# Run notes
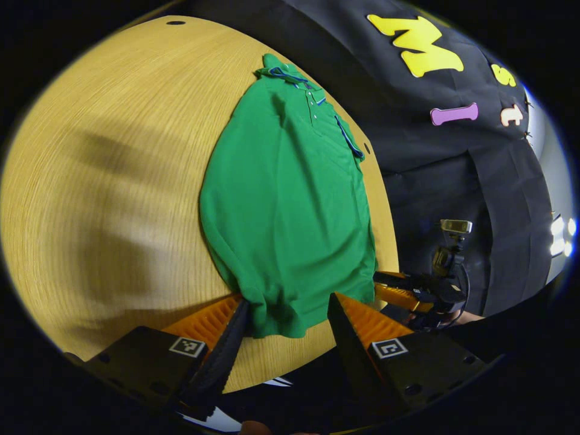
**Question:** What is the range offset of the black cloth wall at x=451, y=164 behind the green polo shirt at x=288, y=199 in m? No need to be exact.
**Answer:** 0.60

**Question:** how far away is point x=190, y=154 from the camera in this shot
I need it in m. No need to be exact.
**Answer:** 0.12

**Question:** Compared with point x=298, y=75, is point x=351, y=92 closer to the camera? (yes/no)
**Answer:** No

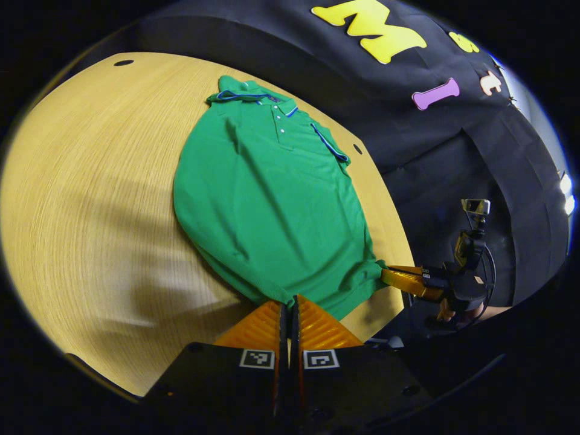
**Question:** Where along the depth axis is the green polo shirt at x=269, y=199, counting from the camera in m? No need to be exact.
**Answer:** 0.22

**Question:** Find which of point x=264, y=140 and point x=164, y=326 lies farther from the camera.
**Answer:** point x=264, y=140

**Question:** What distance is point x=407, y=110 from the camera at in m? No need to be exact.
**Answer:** 0.58

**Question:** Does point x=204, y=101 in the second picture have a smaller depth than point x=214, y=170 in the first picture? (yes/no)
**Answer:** No

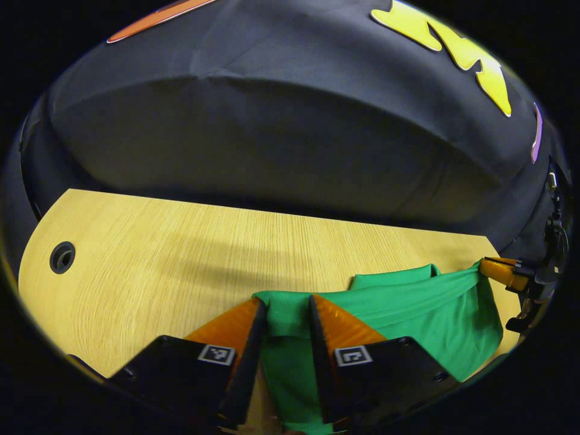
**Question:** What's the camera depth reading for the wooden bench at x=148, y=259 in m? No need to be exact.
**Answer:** 0.15

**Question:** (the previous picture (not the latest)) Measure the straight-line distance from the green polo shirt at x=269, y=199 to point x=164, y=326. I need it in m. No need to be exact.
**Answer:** 0.18

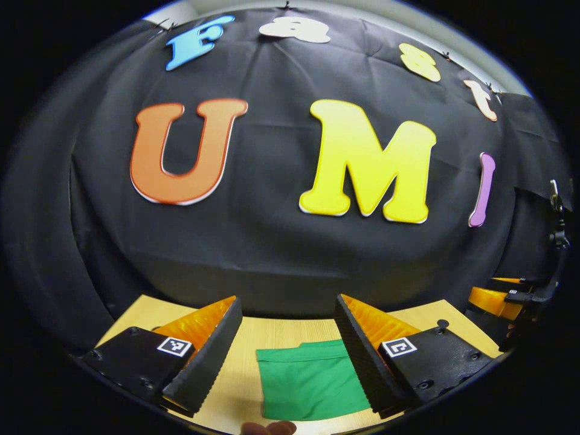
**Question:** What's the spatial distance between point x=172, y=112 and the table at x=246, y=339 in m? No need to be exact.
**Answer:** 0.62

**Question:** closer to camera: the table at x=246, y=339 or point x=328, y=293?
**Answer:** table at x=246, y=339

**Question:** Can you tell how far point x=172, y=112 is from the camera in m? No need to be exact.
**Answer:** 0.32

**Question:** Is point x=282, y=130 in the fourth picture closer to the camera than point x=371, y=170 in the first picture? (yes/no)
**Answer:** Yes

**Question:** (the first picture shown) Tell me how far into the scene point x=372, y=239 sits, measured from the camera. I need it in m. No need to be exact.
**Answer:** 0.34

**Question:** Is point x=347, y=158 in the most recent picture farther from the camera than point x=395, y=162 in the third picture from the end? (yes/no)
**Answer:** No

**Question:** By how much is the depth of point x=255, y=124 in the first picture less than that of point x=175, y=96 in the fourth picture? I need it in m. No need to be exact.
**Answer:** 0.13

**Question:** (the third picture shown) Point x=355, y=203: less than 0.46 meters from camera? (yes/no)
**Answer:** Yes

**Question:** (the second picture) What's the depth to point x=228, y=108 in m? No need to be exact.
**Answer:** 0.25

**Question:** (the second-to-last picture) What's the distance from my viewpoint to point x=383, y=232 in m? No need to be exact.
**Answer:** 0.25

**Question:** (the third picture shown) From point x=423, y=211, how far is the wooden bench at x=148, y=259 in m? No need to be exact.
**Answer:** 0.39

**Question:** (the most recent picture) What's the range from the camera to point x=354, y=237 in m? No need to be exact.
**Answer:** 0.41

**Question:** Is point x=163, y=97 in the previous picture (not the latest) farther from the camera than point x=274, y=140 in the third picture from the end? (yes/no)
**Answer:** No

